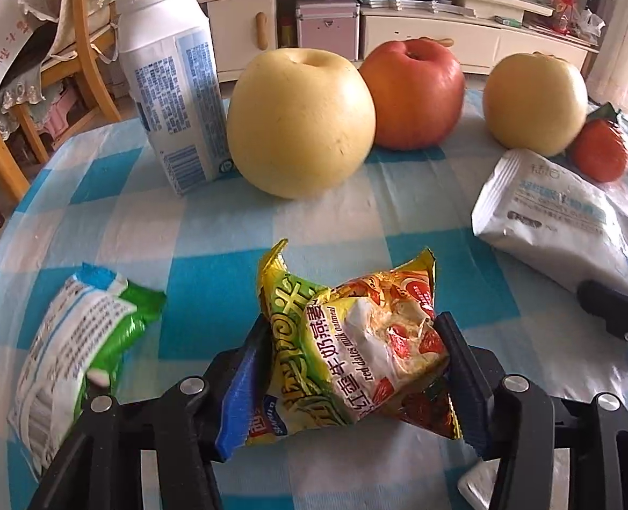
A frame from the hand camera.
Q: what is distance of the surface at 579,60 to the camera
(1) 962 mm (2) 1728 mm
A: (1)
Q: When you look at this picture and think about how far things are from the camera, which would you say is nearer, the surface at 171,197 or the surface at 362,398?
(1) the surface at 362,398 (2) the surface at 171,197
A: (1)
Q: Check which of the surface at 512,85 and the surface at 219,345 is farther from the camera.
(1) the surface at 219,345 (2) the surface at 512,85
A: (2)
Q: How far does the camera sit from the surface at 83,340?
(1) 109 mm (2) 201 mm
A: (1)
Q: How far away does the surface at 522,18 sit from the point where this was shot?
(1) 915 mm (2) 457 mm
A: (1)
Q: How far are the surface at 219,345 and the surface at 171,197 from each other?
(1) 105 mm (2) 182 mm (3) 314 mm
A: (1)
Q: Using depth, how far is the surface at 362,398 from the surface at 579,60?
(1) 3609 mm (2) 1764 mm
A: (2)
